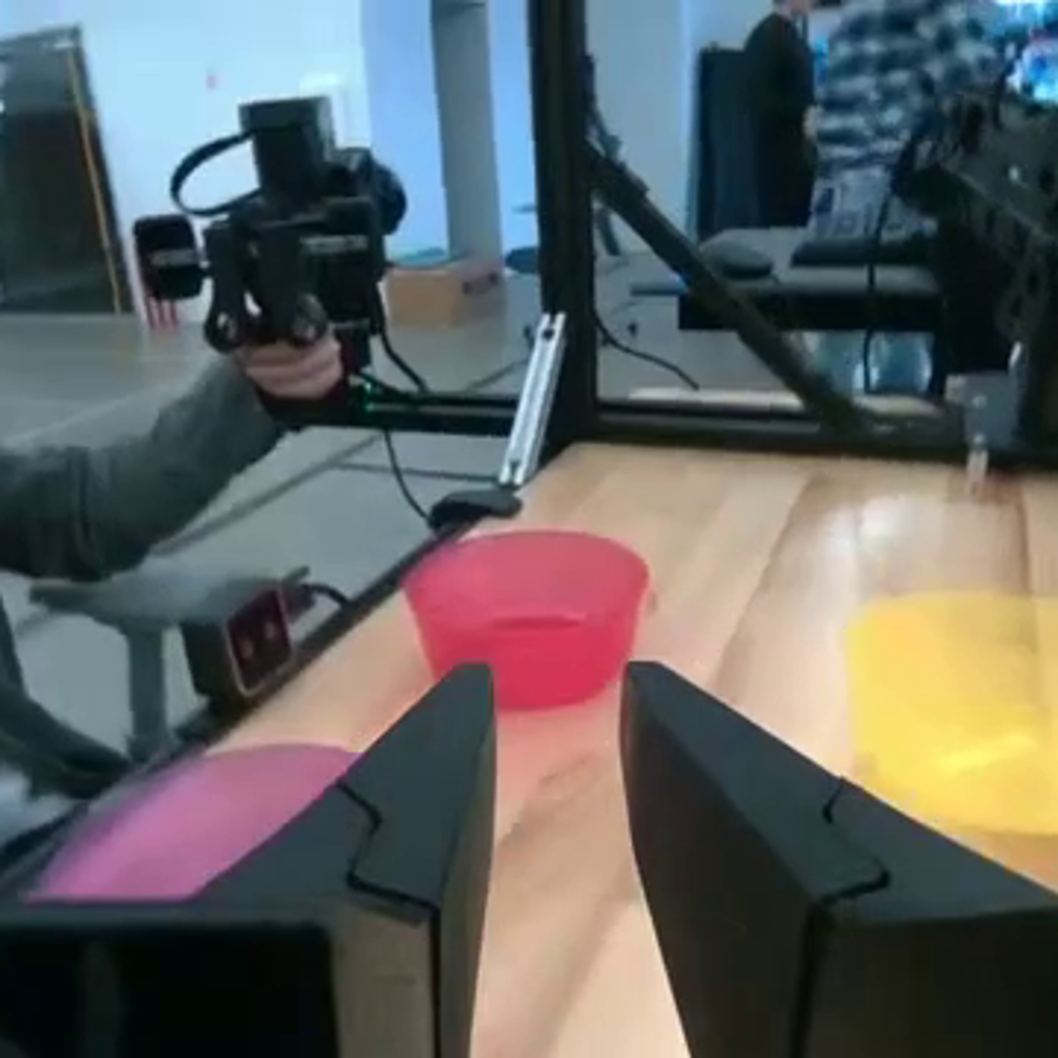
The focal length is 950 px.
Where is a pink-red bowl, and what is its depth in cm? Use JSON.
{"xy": [524, 598], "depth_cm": 49.4}
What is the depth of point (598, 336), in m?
0.753
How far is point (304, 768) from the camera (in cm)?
33.9
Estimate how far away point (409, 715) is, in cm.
9.0
